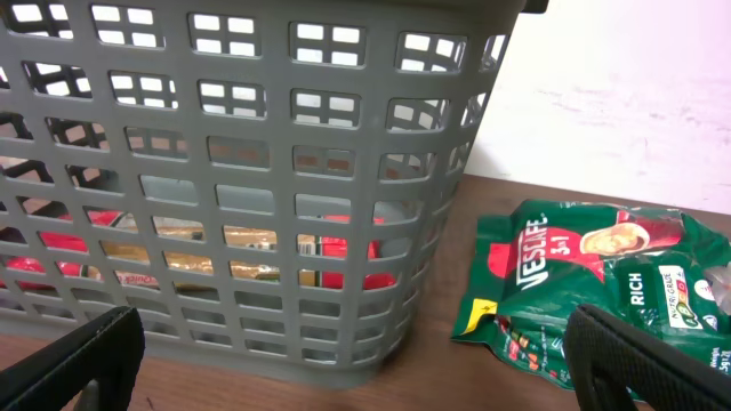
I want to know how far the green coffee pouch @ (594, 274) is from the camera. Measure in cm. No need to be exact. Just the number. 27
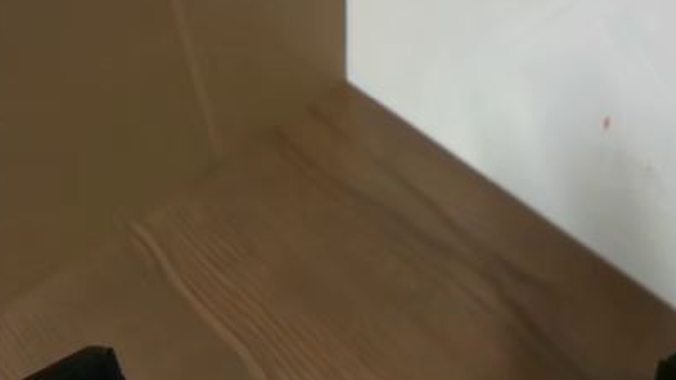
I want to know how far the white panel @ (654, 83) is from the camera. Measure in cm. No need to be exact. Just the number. 45
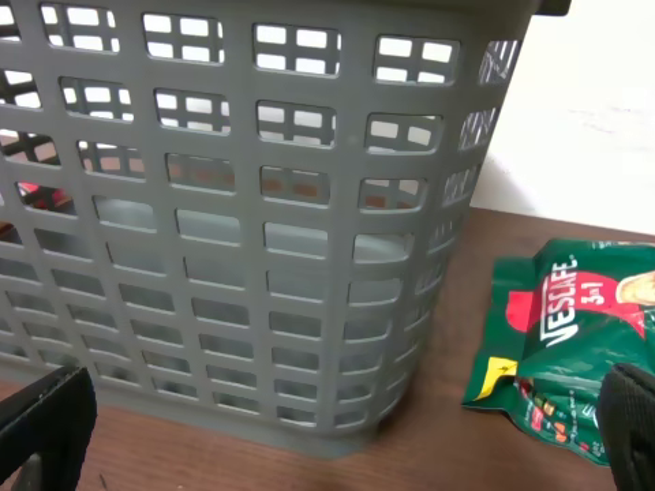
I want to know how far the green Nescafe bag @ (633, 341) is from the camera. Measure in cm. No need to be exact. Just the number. 25
